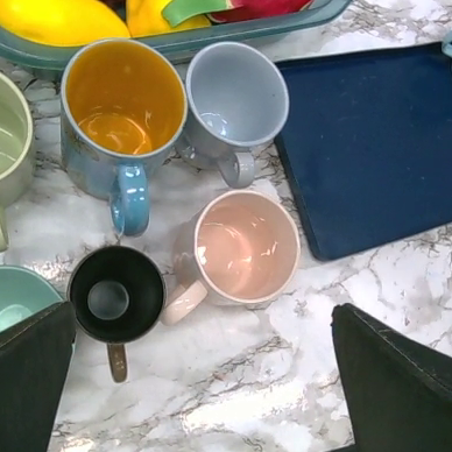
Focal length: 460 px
Measured point to point, the dark cup at (117, 285) and the mug at (124, 108) are 0.153 m apart.
From the lens, the mug at (124, 108) is about 0.395 m away.
Side to side, the width of the mug at (124, 108) is about 0.071 m.
The camera's distance to the dark cup at (117, 285) comes out to 0.389 m.
